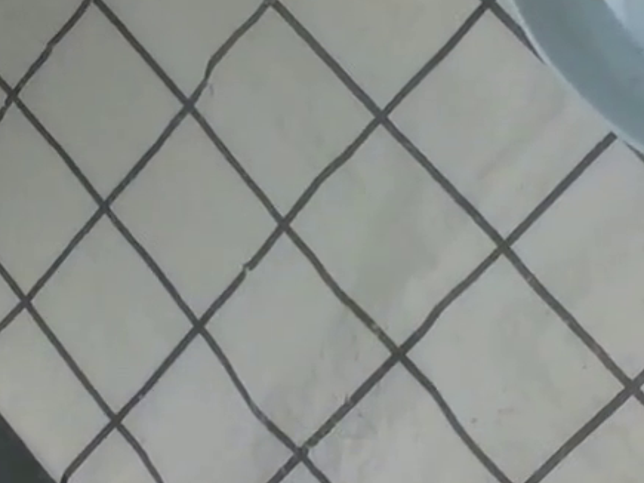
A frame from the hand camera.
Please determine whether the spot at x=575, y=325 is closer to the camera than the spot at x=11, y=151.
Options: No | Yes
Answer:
Yes
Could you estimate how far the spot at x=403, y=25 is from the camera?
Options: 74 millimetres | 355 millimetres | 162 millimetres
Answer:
355 millimetres
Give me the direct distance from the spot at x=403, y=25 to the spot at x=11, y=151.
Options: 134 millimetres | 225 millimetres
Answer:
134 millimetres
